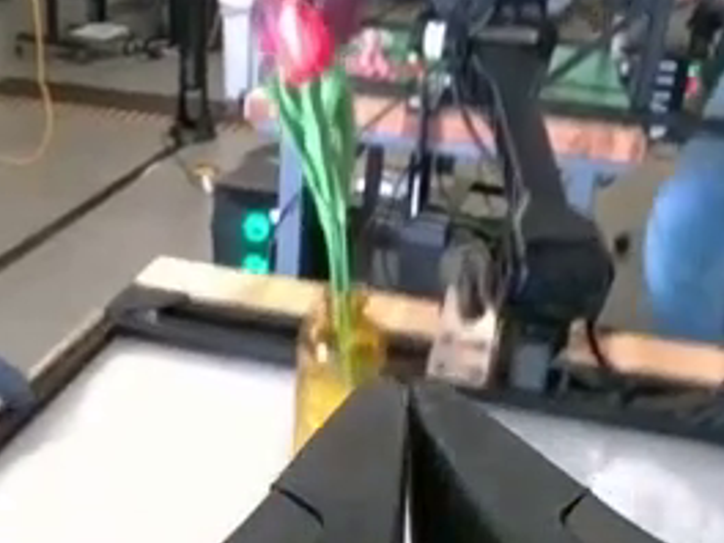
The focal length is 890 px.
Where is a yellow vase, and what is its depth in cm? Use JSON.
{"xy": [327, 377], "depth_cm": 62.7}
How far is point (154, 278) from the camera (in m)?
0.890
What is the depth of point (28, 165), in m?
3.849
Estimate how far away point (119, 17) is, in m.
5.665
